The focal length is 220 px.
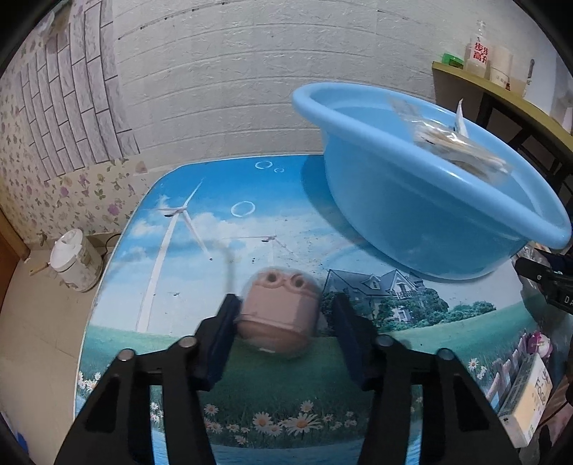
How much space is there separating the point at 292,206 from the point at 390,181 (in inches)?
4.22

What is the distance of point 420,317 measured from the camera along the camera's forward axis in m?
0.119

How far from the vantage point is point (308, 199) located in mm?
198

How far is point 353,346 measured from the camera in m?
0.078

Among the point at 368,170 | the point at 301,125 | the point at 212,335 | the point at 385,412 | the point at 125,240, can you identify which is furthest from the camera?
the point at 301,125

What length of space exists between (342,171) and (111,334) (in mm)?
191

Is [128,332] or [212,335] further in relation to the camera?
[128,332]

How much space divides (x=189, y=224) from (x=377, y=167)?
154 mm

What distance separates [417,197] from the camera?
0.285 ft

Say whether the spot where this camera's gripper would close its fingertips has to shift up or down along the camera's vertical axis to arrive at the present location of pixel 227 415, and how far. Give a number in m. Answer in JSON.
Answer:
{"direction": "down", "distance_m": 0.054}

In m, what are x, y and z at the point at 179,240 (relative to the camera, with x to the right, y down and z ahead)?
(-0.087, -0.001, 0.165)

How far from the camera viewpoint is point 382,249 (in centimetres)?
14.0

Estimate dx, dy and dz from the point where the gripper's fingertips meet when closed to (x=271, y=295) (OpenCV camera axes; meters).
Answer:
(-0.007, -0.009, -0.026)

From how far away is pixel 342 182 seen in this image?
0.136m

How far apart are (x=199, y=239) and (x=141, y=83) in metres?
0.588

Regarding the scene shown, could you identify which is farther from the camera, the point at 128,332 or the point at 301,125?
the point at 301,125

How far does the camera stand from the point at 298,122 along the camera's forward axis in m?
0.546

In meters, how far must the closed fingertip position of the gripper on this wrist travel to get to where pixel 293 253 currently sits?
0.038

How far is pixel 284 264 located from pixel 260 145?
0.540m

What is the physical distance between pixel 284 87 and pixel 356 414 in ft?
2.032

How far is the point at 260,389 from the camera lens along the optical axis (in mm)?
95

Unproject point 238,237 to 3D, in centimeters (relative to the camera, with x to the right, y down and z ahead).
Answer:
(-3.7, -0.4, 16.7)

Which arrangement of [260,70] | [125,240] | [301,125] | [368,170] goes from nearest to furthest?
1. [368,170]
2. [125,240]
3. [260,70]
4. [301,125]

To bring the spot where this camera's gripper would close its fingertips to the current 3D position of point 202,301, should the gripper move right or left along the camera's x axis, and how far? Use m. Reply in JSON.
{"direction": "left", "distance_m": 0.053}

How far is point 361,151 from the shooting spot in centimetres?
9.4

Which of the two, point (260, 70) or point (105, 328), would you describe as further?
point (260, 70)

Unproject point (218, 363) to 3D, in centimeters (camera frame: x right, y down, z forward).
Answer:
(-2.7, 4.8, 7.5)
